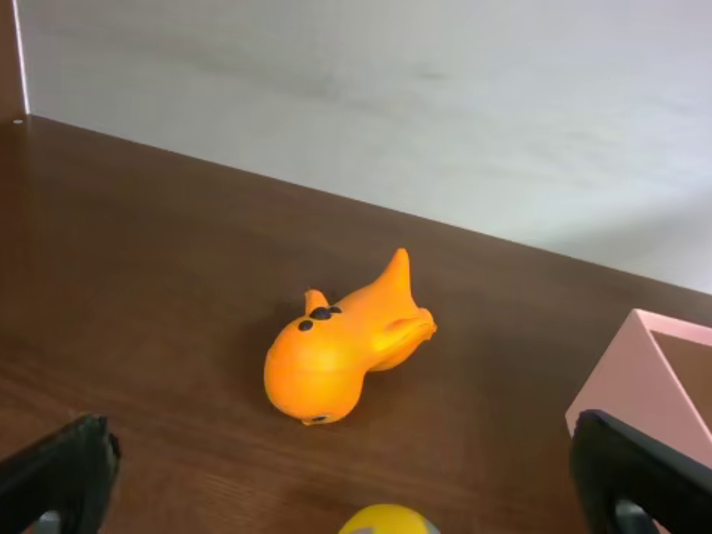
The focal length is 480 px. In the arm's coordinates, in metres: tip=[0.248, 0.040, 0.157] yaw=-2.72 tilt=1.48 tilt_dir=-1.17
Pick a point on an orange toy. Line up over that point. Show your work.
Orange toy: at (356, 335)
Spot straight below the gripper: below the image
Error right in the image ≈ 0.029 m
Error up in the image ≈ 0.171 m
Image right, in the arm's axes = (cos(yaw), sin(yaw)) = (cos(-2.72), sin(-2.72)) = (-0.912, -0.409)
Image up, in the arm's axes = (-sin(yaw), cos(yaw)) = (0.409, -0.912)
Move = error right × image right + error up × image up = 0.029 × (-0.912, -0.409) + 0.171 × (0.409, -0.912) = (0.043, -0.168) m
Goal = tip + move = (0.248, 0.040) + (0.043, -0.168) = (0.291, -0.128) m
Length of the move = √(0.043² + (-0.168)²) = 0.173 m
Lined up already (within 0.02 m)? 0.173 ≥ 0.02, so no
